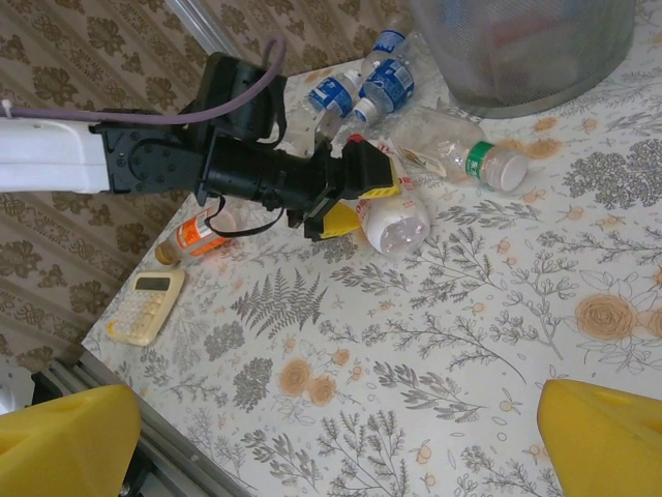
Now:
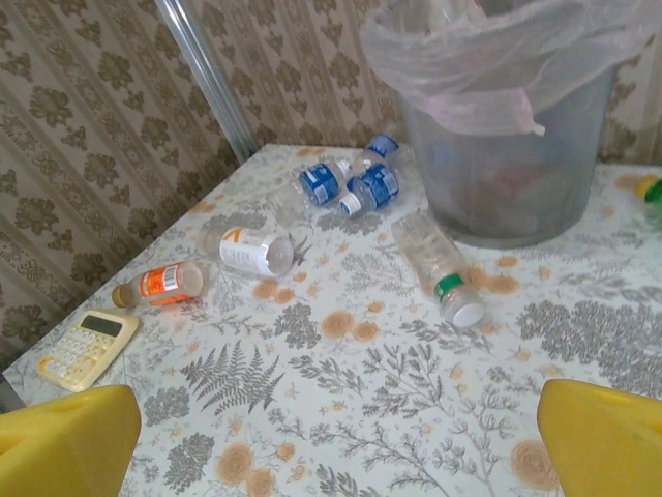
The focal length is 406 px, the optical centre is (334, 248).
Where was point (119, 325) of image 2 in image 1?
[167, 279]
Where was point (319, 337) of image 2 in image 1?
[355, 246]
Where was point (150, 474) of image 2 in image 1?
[221, 400]
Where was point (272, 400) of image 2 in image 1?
[320, 314]
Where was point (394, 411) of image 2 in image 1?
[443, 298]
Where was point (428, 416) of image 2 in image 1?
[480, 295]
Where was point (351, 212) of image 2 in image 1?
[368, 120]
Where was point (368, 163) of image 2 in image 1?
[377, 63]
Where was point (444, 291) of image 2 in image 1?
[478, 162]
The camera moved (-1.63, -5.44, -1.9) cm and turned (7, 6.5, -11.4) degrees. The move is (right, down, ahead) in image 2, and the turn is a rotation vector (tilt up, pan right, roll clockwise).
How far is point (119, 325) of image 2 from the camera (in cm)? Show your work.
In image 1: (167, 279)
Lens distortion: small
Without the rotation = (167, 279) rotated by (-7, -6.5, 11.4) degrees = (100, 291)
Shift in y = 291 - 325 = -34 px
Pixels from centre = 291 - 248 = 43 px
Depth = (focal length × move down - pixels from centre × move ahead) / shift = (406 × (-5.44) - 43 × (-1.9)) / (-34) = (-2208.64 - (-81.7)) / (-34) = -2126.94 / (-34) = 62.6 cm
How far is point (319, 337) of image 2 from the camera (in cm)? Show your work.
In image 1: (355, 246)
Lens distortion: small
Without the rotation = (355, 246) rotated by (-7, -6.5, 11.4) degrees = (304, 295)
Shift in y = 295 - 337 = -42 px
Pixels from centre = 295 - 248 = 47 px
Depth = (focal length × move down - pixels from centre × move ahead) / shift = (406 × (-5.44) - 47 × (-1.9)) / (-42) = (-2208.64 - (-89.3)) / (-42) = -2119.34 / (-42) = 50.5 cm
